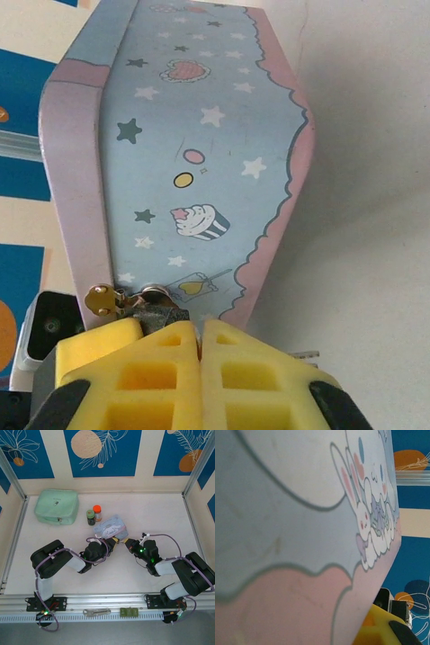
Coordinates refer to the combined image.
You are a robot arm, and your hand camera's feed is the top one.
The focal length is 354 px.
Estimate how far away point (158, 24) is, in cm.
12.6
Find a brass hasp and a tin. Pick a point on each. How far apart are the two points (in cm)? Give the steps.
Brass hasp: at (100, 300), depth ≈ 13.5 cm
Tin: at (196, 144), depth ≈ 9.4 cm
Offset across the image ≈ 6.3 cm
Depth offset = 13.5 − 9.4 = 4.1 cm
Total distance = √(offset across the image² + depth offset²) = √(6.3² + 4.1²) = 7.5 cm
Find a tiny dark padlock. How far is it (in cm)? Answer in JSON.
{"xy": [158, 310], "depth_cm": 13.3}
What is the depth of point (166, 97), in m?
0.094
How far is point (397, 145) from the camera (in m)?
0.145
